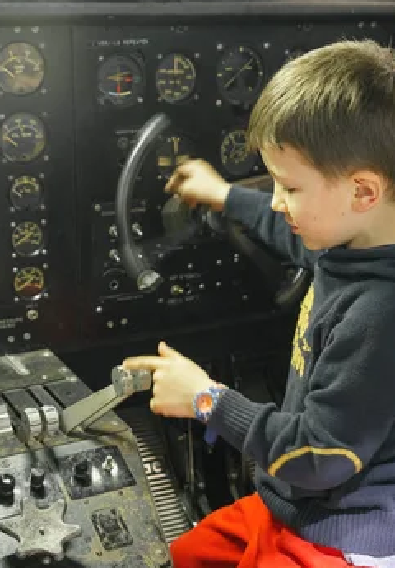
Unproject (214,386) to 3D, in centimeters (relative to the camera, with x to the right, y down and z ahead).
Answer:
(3, 15, 145)

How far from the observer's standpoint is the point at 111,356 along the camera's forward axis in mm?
2137

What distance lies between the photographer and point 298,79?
1.42m

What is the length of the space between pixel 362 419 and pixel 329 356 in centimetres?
10

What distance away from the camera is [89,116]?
190cm

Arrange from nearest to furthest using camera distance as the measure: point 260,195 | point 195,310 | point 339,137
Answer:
point 339,137, point 260,195, point 195,310

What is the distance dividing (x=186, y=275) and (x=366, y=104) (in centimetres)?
83

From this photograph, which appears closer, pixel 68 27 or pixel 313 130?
pixel 313 130

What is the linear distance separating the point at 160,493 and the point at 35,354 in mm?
573

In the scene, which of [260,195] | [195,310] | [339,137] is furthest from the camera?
[195,310]

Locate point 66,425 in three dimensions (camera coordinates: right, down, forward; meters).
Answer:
(-0.21, 0.22, 1.58)

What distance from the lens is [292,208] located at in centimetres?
141

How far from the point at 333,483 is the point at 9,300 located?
0.85 meters

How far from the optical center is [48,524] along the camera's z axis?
4.54 feet

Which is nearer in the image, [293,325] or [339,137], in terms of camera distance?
[339,137]

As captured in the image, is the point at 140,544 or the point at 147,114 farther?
the point at 147,114

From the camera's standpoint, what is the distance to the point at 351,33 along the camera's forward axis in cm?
210

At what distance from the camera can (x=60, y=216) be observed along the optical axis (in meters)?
1.94

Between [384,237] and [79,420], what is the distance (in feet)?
1.79

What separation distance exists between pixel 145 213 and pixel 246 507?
0.66 m

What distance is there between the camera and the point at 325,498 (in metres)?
1.43

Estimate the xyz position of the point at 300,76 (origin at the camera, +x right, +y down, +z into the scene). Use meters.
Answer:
(0.15, -0.29, 1.42)

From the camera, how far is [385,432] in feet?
4.36
